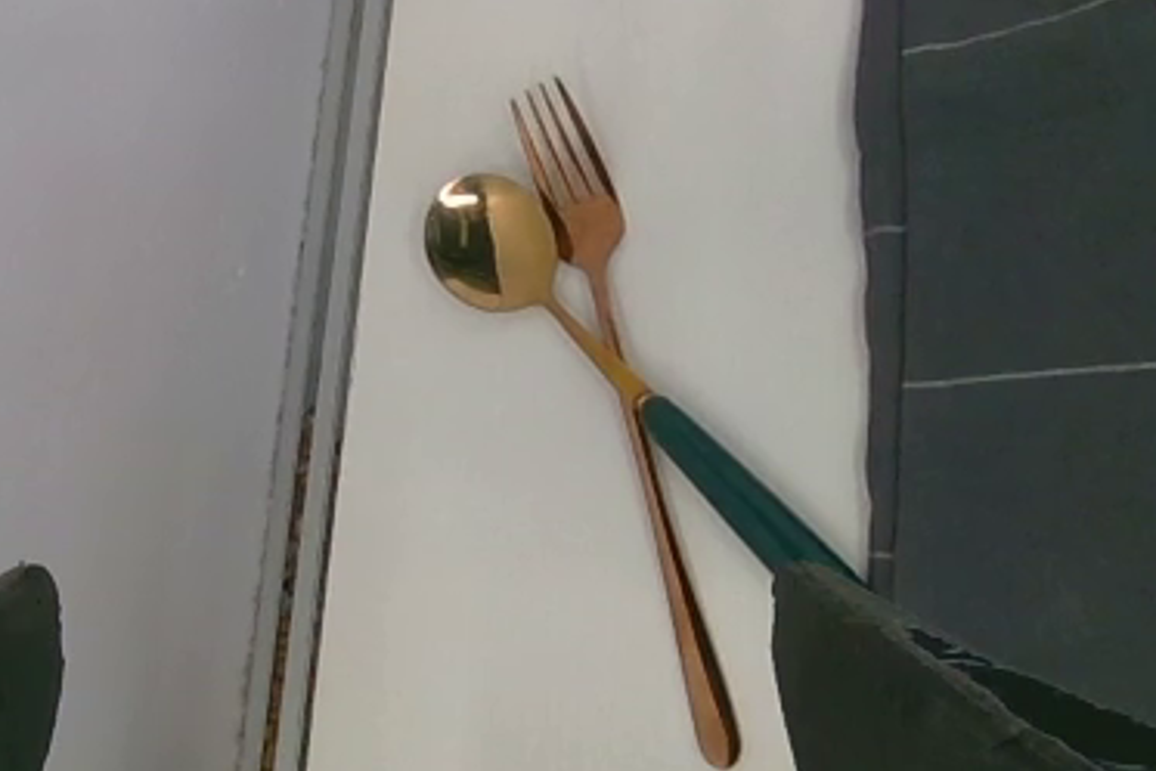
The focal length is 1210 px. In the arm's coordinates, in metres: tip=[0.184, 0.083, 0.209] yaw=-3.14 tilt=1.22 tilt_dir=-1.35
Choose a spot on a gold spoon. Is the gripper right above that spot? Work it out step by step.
Gold spoon: at (488, 233)
Spot straight below the gripper: (819, 696)
Offset right in the image ≈ -0.082 m
Offset up in the image ≈ 0.143 m
Image right, in the arm's axes = (cos(yaw), sin(yaw)) = (cos(-3.14), sin(-3.14)) = (-1.000, -0.002)
Image up, in the arm's axes = (-sin(yaw), cos(yaw)) = (0.002, -1.000)
Move = offset right * image right + offset up * image up = -0.082 * (-1.000, -0.002) + 0.143 * (0.002, -1.000) = (0.082, -0.143) m
Target = tip + move = (0.184, 0.083) + (0.082, -0.143) = (0.266, -0.060) m
Distance to move = sqrt(0.082^2 + (-0.143)^2) = 0.165 m
Lined up (within 0.02 m)? 0.165 >= 0.02, so no
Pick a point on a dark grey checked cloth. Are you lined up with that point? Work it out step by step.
Dark grey checked cloth: at (1135, 94)
Spot straight below the gripper: (819, 696)
Offset right in the image ≈ 0.094 m
Offset up in the image ≈ 0.143 m
Image right, in the arm's axes = (cos(yaw), sin(yaw)) = (cos(-3.14), sin(-3.14)) = (-1.000, -0.002)
Image up, in the arm's axes = (-sin(yaw), cos(yaw)) = (0.002, -1.000)
Move = offset right * image right + offset up * image up = 0.094 * (-1.000, -0.002) + 0.143 * (0.002, -1.000) = (-0.094, -0.143) m
Target = tip + move = (0.184, 0.083) + (-0.094, -0.143) = (0.090, -0.060) m
Distance to move = sqrt((-0.094)^2 + (-0.143)^2) = 0.171 m
Lined up (within 0.02 m)? 0.171 >= 0.02, so no
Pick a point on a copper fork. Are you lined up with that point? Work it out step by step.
Copper fork: at (568, 171)
Spot straight below the gripper: (819, 696)
Offset right in the image ≈ -0.063 m
Offset up in the image ≈ 0.168 m
Image right, in the arm's axes = (cos(yaw), sin(yaw)) = (cos(-3.14), sin(-3.14)) = (-1.000, -0.002)
Image up, in the arm's axes = (-sin(yaw), cos(yaw)) = (0.002, -1.000)
Move = offset right * image right + offset up * image up = -0.063 * (-1.000, -0.002) + 0.168 * (0.002, -1.000) = (0.063, -0.168) m
Target = tip + move = (0.184, 0.083) + (0.063, -0.168) = (0.247, -0.085) m
Distance to move = sqrt(0.063^2 + (-0.168)^2) = 0.179 m
Lined up (within 0.02 m)? 0.179 >= 0.02, so no
